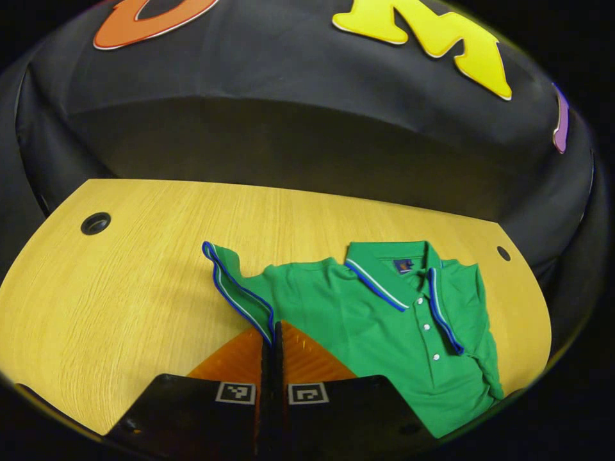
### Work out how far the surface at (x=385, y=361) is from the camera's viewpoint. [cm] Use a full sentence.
The camera is separated from the surface at (x=385, y=361) by 17.4 centimeters.

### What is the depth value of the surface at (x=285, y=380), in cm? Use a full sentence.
By my estimate, the surface at (x=285, y=380) is 6.7 centimeters from the camera.

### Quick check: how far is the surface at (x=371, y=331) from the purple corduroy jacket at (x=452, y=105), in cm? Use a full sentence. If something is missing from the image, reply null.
null

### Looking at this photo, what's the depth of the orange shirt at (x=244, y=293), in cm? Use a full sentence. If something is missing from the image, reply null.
null

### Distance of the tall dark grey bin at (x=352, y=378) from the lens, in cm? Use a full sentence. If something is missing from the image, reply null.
null

